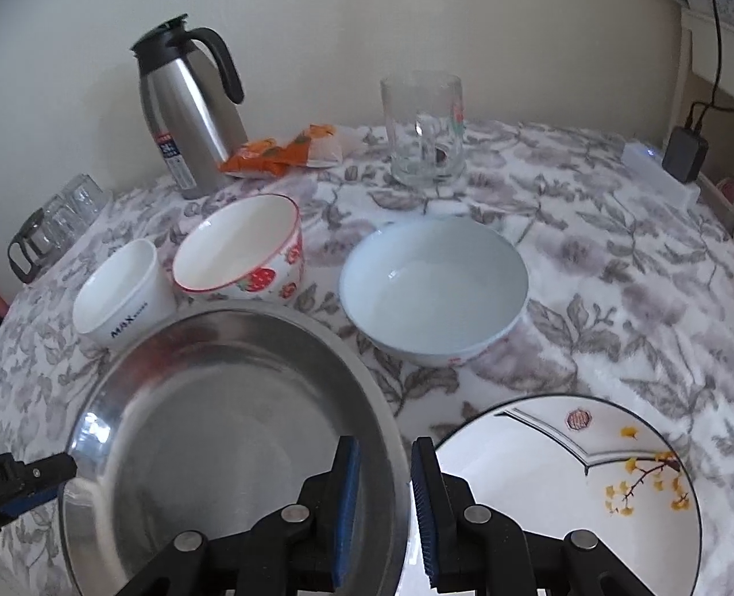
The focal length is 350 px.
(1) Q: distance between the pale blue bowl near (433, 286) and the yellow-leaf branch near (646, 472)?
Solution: 0.187 m.
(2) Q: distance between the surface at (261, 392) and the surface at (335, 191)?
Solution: 0.254 m.
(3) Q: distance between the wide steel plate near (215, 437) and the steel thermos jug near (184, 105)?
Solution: 0.419 m.
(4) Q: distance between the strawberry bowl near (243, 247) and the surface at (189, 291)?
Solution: 0.106 m.
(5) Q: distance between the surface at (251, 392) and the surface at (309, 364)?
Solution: 0.046 m.
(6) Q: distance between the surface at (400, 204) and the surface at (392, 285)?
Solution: 0.130 m.
